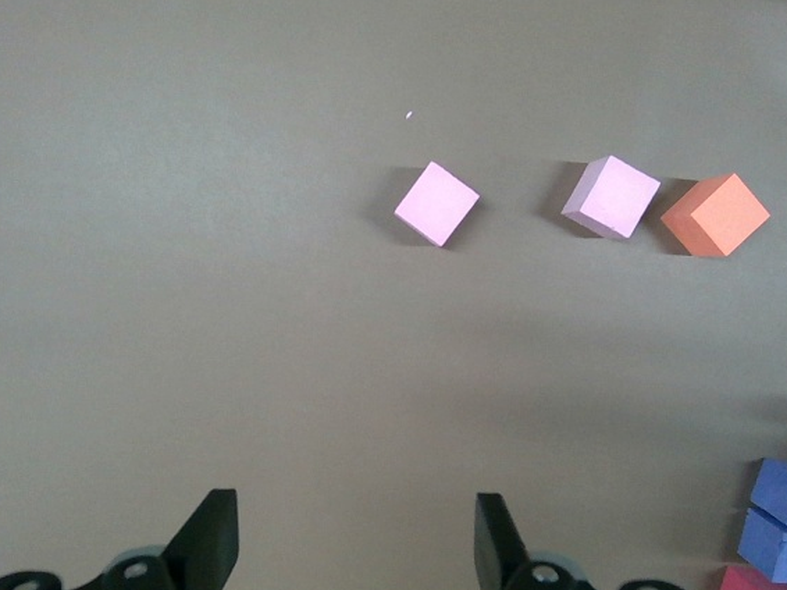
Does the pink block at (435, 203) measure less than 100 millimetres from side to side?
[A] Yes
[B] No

A

